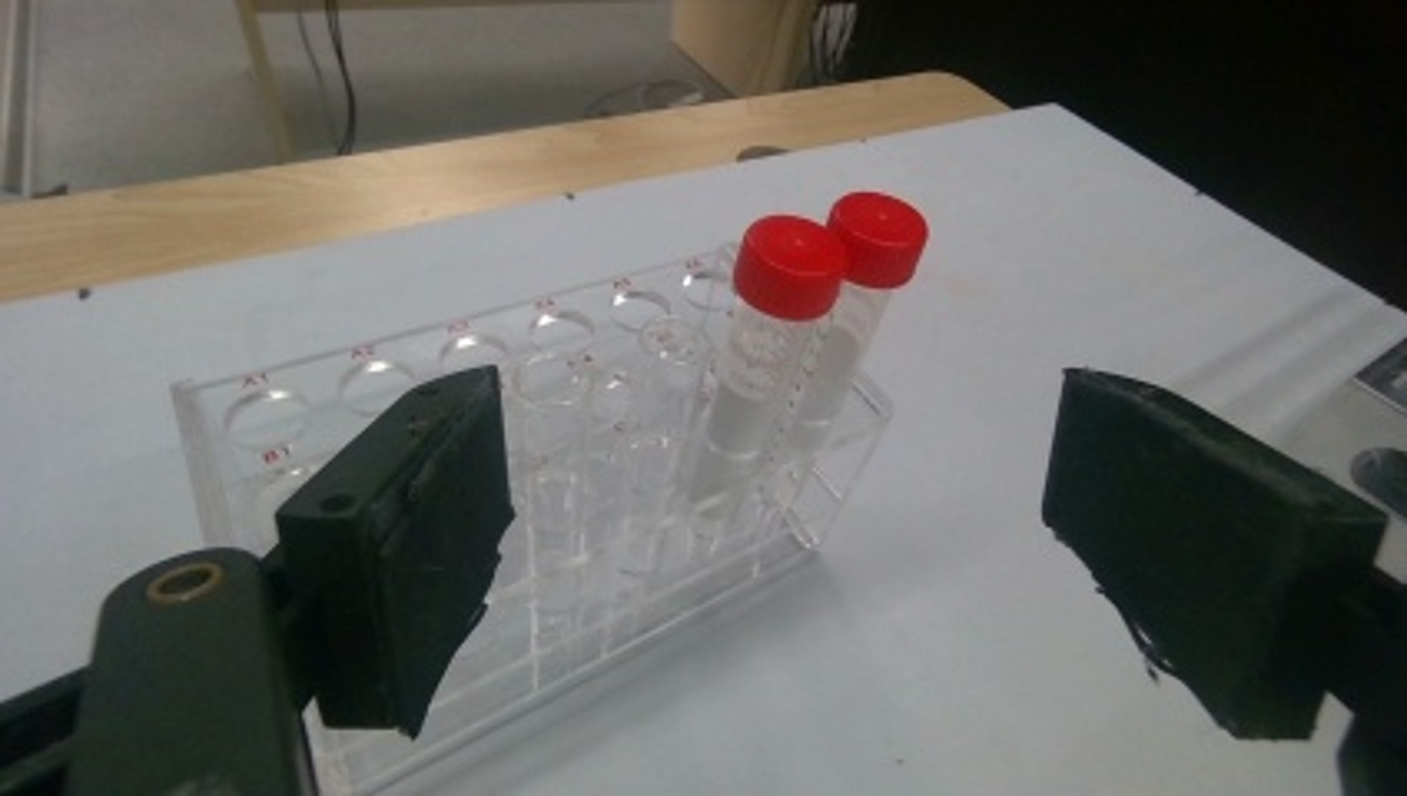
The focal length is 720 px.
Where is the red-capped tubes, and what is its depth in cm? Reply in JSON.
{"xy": [791, 276], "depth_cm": 13.4}
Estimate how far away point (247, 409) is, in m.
0.163
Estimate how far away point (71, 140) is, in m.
1.448
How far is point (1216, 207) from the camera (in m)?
0.466
